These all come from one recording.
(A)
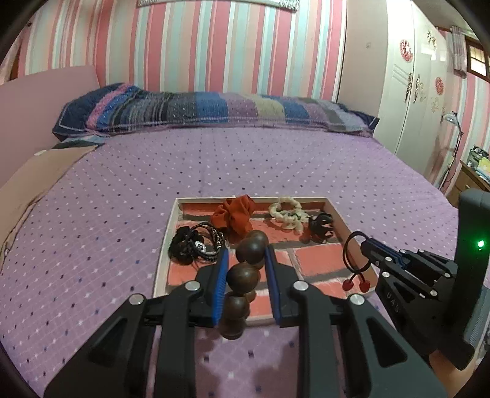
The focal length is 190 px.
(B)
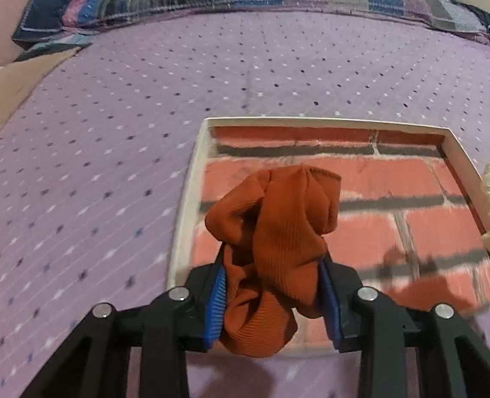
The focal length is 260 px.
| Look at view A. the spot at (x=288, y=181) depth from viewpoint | 51 cm |
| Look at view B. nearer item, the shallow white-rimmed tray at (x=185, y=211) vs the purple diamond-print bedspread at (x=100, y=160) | the shallow white-rimmed tray |
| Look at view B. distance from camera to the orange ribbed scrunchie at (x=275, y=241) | 9 cm |
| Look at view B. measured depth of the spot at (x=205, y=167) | 29 cm |
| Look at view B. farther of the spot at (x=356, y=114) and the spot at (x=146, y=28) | the spot at (x=146, y=28) |
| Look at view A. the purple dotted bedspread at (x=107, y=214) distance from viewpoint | 34 cm |
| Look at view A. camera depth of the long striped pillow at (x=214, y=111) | 91 cm |
